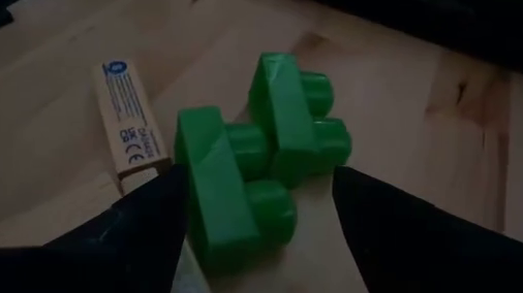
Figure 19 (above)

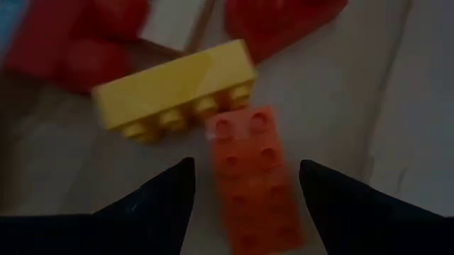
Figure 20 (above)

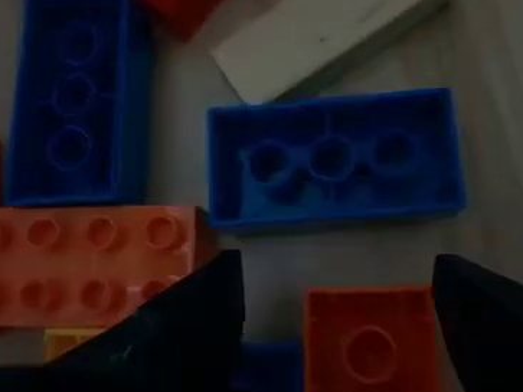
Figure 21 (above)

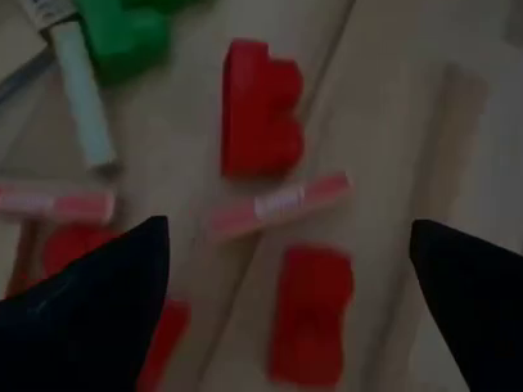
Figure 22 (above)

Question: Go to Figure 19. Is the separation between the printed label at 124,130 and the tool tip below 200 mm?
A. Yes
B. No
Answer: A. Yes

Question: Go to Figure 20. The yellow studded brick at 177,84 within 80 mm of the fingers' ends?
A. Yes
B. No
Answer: A. Yes

